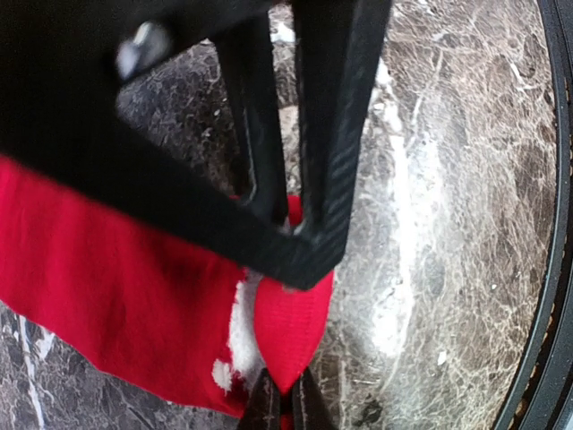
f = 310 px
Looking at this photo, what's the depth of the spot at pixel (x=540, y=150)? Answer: The depth is 4.0 in.
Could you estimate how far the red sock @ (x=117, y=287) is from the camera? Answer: Approximately 4.0 in.
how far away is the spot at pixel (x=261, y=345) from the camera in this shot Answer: About 3.2 in from the camera.
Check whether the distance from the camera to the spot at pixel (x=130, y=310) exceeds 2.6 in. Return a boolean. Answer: true
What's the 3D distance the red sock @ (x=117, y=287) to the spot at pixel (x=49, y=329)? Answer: Around 1.9 in.
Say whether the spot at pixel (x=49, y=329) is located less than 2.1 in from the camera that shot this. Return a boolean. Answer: false
